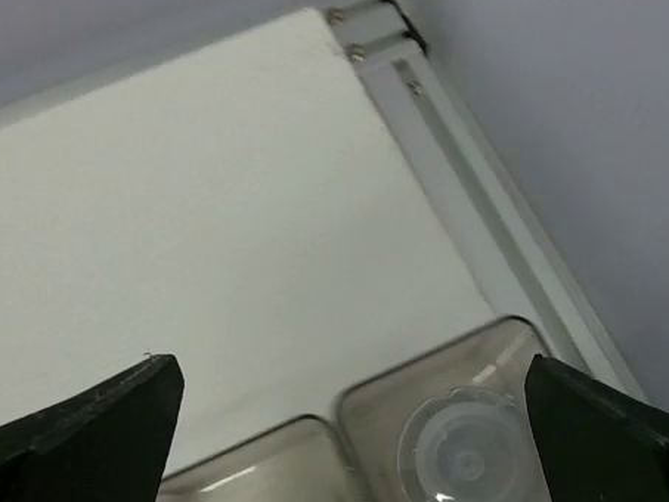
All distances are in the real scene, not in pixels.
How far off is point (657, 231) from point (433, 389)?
0.116m

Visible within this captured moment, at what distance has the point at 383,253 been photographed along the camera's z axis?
0.281m

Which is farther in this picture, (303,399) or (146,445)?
(303,399)

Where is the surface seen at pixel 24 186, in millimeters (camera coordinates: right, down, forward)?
(-159, -33, 303)

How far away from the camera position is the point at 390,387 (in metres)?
0.208

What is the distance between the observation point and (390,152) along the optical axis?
11.87 inches

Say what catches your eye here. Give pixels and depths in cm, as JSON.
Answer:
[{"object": "bottle", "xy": [468, 464], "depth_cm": 23.3}]

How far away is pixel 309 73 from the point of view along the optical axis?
0.322m

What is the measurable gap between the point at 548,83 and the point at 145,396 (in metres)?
0.235

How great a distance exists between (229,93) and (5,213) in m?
0.130

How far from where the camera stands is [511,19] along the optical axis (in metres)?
0.286

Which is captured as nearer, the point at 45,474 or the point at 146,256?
the point at 45,474

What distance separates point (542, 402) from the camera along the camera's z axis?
0.434 feet

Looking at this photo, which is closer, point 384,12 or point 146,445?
point 146,445

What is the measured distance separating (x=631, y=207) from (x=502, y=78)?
102 millimetres

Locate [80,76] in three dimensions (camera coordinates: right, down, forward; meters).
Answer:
(-0.146, -0.100, 0.342)

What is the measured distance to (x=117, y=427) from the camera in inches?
4.36

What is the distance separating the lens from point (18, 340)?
0.271m
